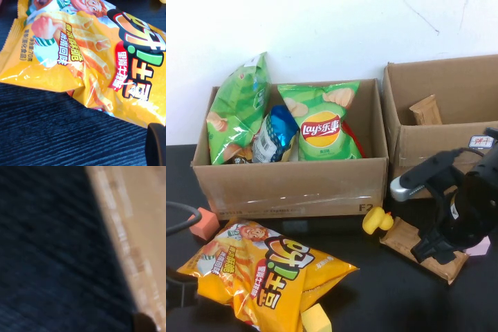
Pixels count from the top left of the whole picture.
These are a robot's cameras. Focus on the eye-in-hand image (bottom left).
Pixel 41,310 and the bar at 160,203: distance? roughly 8.0 cm
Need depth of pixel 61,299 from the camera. roughly 19.5 cm
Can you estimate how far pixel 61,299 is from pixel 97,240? roughly 3.4 cm
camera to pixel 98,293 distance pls roughly 19.8 cm
